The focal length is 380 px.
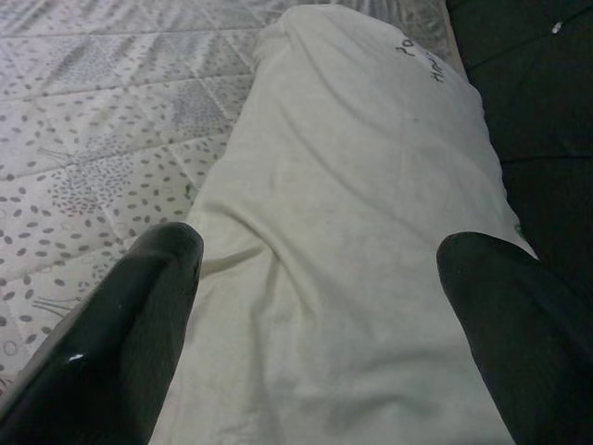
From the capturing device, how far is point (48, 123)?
15.65 inches

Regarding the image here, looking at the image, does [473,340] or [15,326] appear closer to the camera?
[473,340]

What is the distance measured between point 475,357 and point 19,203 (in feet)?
1.31

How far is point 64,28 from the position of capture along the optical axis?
473 mm

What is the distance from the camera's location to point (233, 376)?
0.22m

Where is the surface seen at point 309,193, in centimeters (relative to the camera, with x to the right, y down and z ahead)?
(0.9, -2.1, 28.0)

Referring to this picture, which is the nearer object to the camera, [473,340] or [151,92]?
[473,340]

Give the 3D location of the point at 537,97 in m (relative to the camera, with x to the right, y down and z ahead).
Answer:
(0.394, -0.203, 0.605)

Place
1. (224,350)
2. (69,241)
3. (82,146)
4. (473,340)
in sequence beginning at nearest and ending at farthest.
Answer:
1. (473,340)
2. (224,350)
3. (69,241)
4. (82,146)

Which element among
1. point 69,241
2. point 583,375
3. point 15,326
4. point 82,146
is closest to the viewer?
point 583,375

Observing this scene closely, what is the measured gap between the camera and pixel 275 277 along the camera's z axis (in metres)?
0.24

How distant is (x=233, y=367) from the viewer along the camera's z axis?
22.1 cm

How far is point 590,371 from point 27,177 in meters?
0.44

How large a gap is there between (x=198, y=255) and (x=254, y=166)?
0.663 feet

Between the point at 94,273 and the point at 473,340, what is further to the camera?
the point at 94,273

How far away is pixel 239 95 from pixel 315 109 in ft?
0.76

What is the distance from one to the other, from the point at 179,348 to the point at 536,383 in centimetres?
7.5

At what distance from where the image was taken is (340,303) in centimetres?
24.0

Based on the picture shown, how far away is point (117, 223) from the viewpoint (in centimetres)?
37.1

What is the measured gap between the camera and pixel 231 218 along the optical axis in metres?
0.27

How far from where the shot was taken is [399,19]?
85.6 cm

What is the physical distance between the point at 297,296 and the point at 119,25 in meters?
0.48

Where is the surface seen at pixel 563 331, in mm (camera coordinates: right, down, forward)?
(43, 18, 60)
